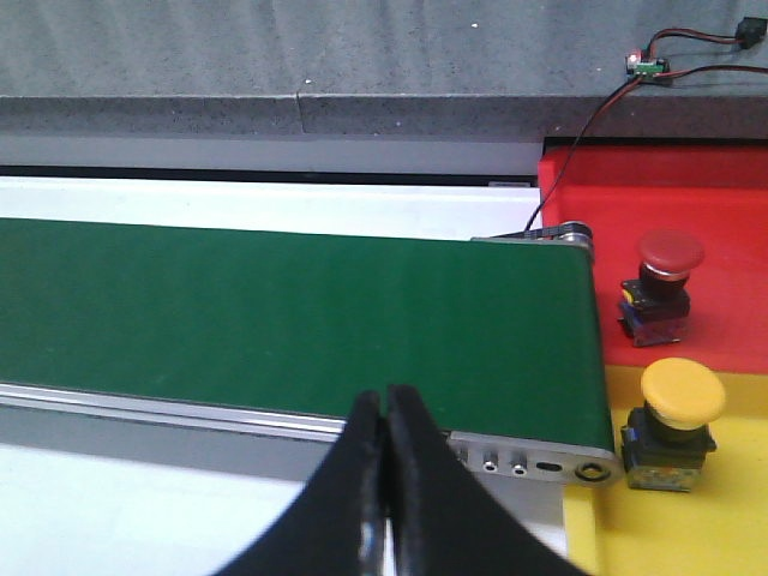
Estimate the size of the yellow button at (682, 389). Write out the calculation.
Real size: about 3.6 cm
Endpoints: (667, 359), (700, 425)
Apparent size = sqrt((700 - 667)^2 + (425 - 359)^2) = 74 px
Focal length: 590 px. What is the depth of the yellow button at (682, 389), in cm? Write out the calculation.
Depth = focal length * real size / apparent size = 590 * 3.6 / 74 = 28.7 cm
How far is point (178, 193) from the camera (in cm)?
62.0
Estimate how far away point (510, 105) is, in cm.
51.0
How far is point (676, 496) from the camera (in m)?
0.330
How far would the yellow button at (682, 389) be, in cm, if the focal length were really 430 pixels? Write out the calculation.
Depth = focal length * real size / apparent size = 430 * 3.6 / 74 = 20.9 cm
